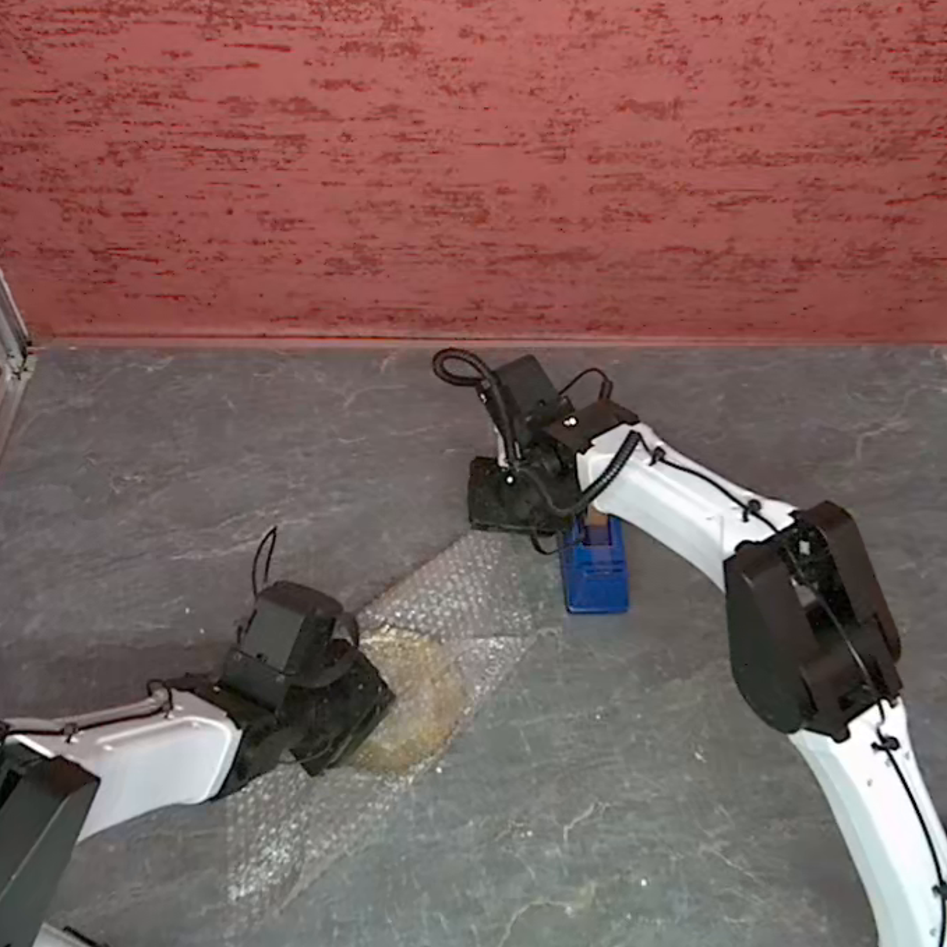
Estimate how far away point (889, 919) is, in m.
0.67
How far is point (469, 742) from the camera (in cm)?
91.9
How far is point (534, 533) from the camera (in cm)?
97.7
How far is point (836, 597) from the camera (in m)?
0.68
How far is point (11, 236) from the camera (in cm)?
115.5
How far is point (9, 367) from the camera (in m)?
1.27
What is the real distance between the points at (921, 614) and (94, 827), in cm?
81.3
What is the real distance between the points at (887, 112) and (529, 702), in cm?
68.7
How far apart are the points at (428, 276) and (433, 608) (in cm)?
41.2
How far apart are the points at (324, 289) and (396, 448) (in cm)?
21.8
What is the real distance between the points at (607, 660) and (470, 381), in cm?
30.8
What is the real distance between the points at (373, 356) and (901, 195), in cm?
62.5
